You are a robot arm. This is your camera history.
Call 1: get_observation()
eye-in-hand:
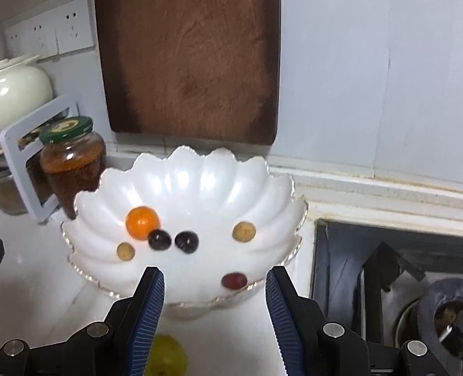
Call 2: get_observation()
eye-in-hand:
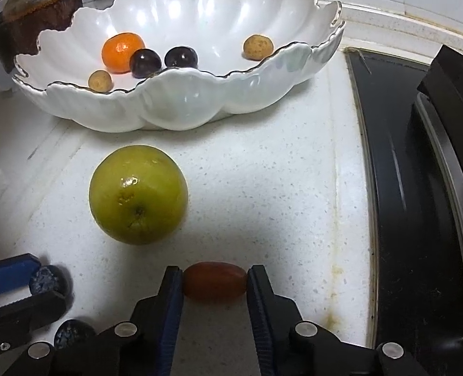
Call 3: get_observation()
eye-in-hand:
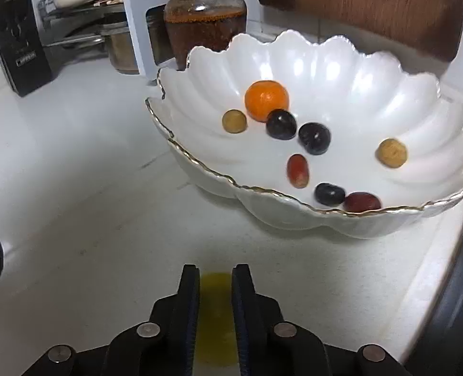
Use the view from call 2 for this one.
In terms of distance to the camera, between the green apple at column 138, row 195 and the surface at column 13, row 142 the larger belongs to the surface at column 13, row 142.
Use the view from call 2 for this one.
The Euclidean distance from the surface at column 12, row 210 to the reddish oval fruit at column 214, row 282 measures 15.9 centimeters.
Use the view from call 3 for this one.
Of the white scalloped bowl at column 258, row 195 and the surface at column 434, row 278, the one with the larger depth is the surface at column 434, row 278.
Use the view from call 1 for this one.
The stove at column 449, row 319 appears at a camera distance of 20.3 centimeters.
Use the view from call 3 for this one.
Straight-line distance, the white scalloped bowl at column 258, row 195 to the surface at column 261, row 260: 6.9 centimeters.
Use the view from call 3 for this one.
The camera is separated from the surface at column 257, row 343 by 7.3 centimeters.
